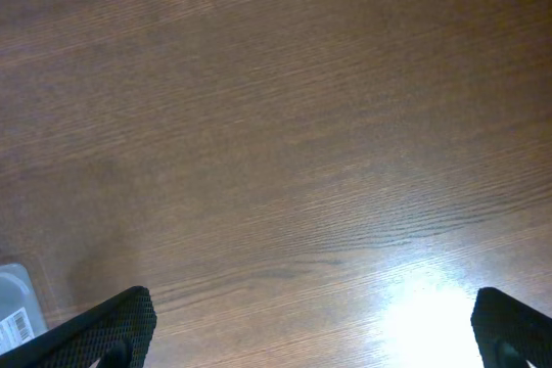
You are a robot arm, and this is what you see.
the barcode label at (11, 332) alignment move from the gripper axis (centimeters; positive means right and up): -27.2, -17.6
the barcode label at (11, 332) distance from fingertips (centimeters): 35.3
